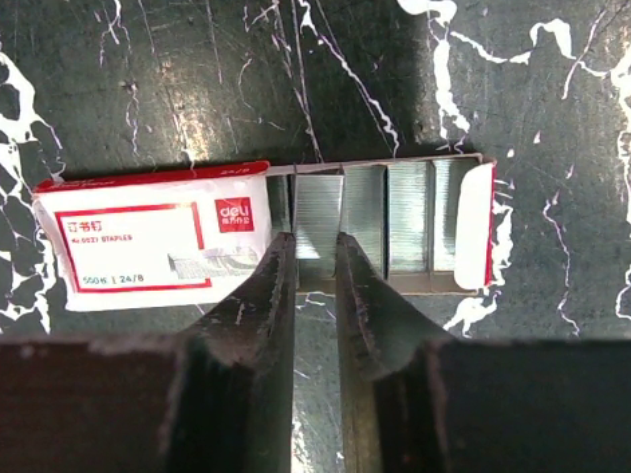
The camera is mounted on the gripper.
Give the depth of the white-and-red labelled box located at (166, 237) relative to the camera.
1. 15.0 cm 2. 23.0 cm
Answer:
1. 15.0 cm
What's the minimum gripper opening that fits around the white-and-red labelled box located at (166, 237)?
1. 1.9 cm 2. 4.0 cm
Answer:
2. 4.0 cm
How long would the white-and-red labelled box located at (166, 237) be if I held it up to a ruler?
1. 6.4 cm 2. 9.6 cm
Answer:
1. 6.4 cm
